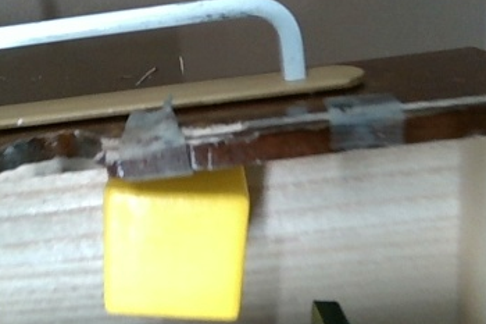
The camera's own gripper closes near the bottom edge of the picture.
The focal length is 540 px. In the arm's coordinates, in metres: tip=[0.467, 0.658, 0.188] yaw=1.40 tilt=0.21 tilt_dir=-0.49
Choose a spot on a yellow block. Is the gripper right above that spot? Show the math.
Yellow block: at (177, 230)
Spot straight below the gripper: (167, 262)
Gap right in the picture ≈ 0.003 m
Gap up in the picture ≈ 0.013 m
Picture right, in the arm's axes = (cos(yaw), sin(yaw)) = (cos(1.40), sin(1.40)) = (0.170, 0.985)
Picture up, in the arm's axes = (-sin(yaw), cos(yaw)) = (-0.985, 0.170)
Move = gap right × picture right + gap up × picture up = 0.003 × (0.170, 0.985) + 0.013 × (-0.985, 0.170) = (-0.012, 0.005) m
Target = tip + move = (0.467, 0.658) + (-0.012, 0.005) = (0.455, 0.663) m
Length of the move = √((-0.012)² + 0.005²) = 0.013 m
Lined up (within 0.02 m)? 0.013 < 0.02, so yes
